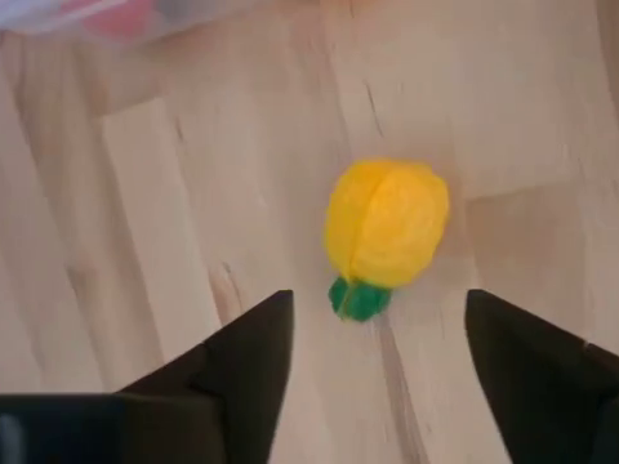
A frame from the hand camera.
The spot at pixel x=17, y=142 lies at roughly 255 mm from the camera.
The spot at pixel x=128, y=163 appears at a camera distance of 235 mm.
The camera is separated from the spot at pixel x=565, y=299 by 176 mm.
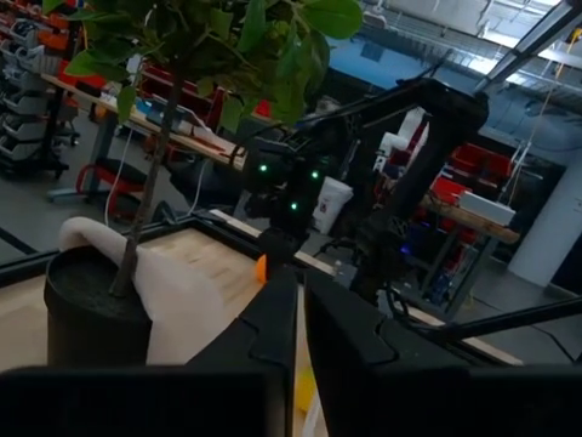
The spot at pixel x=457, y=55 lies at roughly 4466 mm from the camera.
The spot at pixel x=535, y=148 appears at a camera distance of 4818 mm.
The camera is separated from the spot at pixel x=175, y=180 by 3456 mm.
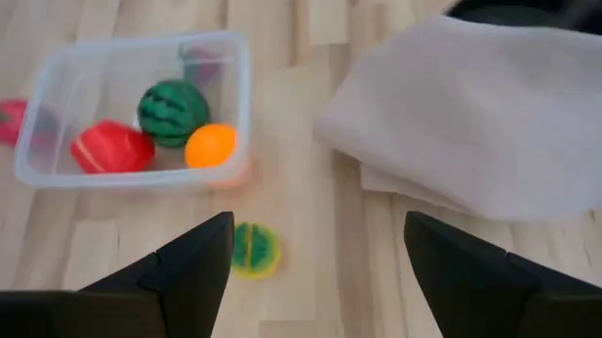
The spot at pixel x=388, y=138 lies at roughly 213 mm from the camera.
The spot at pixel x=417, y=256 appears at a camera distance of 99 mm.
The camera is separated from the spot at pixel x=221, y=310 by 261 mm.
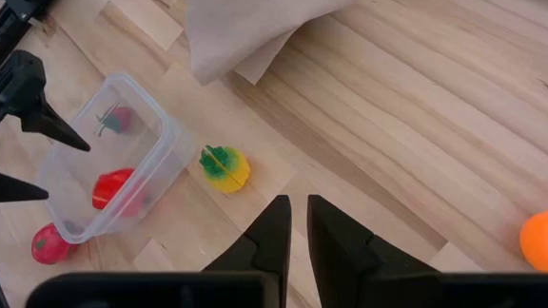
The spot at pixel x=25, y=80 lies at roughly 245 mm from the camera.
The spot at pixel x=393, y=256 appears at a camera distance of 65 mm.
The camera is separated from the spot at pixel x=205, y=123 by 394 mm.
